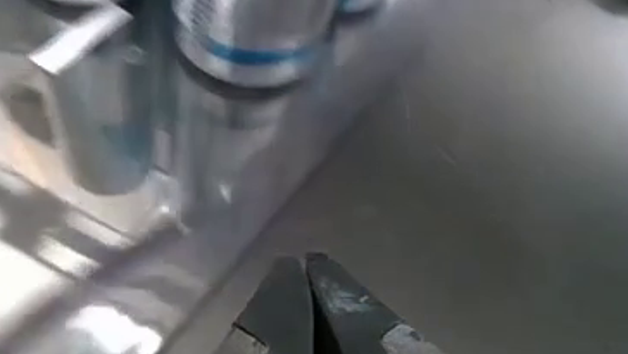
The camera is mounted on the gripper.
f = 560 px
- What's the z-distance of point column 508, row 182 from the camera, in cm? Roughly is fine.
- 21cm
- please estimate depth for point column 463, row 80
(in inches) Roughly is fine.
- 9in
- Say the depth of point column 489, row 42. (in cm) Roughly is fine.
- 25cm
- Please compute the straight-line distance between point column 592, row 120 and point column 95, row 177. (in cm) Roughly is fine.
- 19cm
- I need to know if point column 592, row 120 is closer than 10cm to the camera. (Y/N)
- N
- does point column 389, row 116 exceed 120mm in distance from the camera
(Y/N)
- Y
